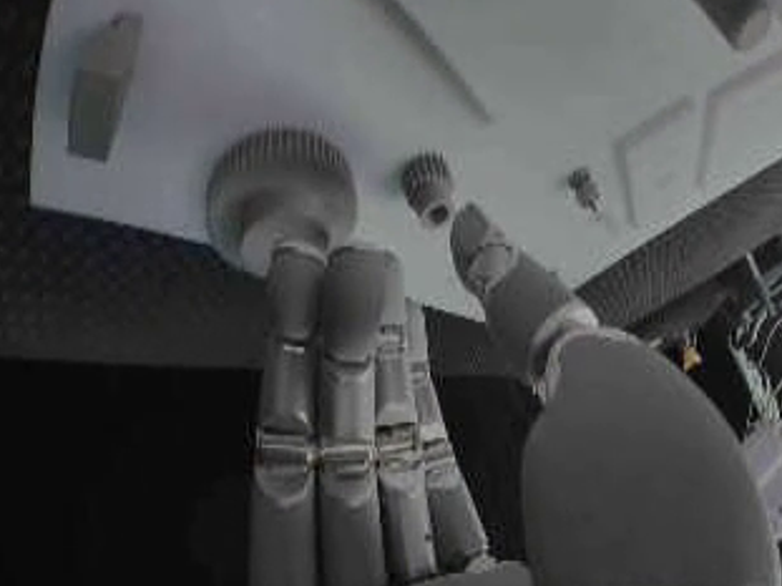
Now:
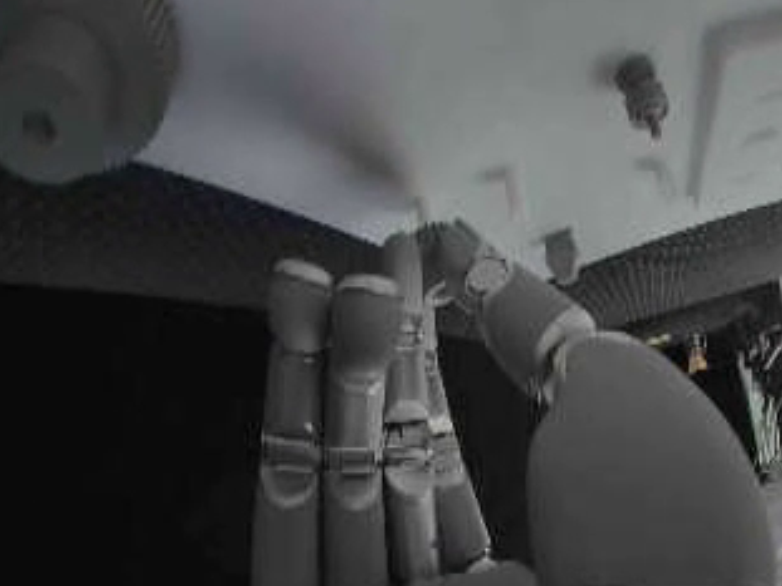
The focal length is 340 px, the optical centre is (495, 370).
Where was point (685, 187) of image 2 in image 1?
[627, 221]
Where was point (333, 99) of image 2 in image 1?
[420, 227]
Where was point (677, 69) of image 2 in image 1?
[602, 166]
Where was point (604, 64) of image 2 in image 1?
[559, 180]
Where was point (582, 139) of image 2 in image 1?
[554, 217]
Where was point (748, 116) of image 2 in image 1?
[653, 173]
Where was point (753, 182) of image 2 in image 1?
[676, 202]
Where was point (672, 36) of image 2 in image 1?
[595, 154]
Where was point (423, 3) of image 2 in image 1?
[471, 177]
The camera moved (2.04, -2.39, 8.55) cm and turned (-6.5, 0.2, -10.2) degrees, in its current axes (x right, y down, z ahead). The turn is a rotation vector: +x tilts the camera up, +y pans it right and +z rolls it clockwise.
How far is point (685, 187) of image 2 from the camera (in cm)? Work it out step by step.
Same point in image 1: (627, 221)
Lens distortion: too large to triangulate
Depth by eye ≈ 16.6 cm
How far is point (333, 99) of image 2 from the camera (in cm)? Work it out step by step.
Same point in image 1: (420, 227)
Lens distortion: too large to triangulate
Depth by eye ≈ 8.2 cm
